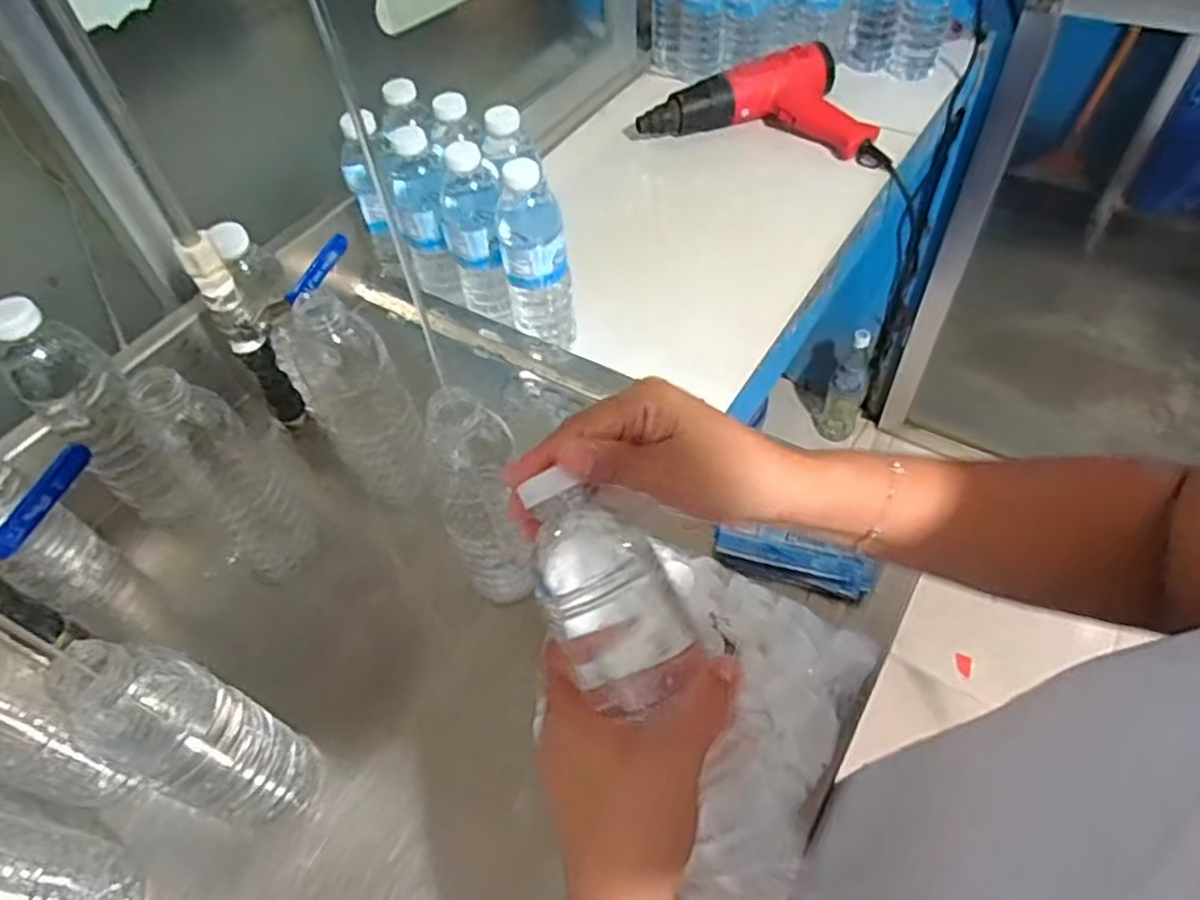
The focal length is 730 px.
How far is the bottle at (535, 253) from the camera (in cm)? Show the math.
Endpoints: (521, 157), (549, 344)
Real span ≈ 17.6 cm
Apparent span = √((549 − 521)² + (344 − 157)²) = 189 px
Depth = focal length × real span ÷ apparent span = 730 × 17.6 ÷ 189 = 68.0 cm
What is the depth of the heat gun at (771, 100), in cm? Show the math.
Endpoints: (634, 124), (890, 160)
Real span ≈ 34.4 cm
Apparent span = √((890 − 634)² + (160 − 124)²) = 259 px
Depth = focal length × real span ÷ apparent span = 730 × 34.4 ÷ 259 = 97.0 cm
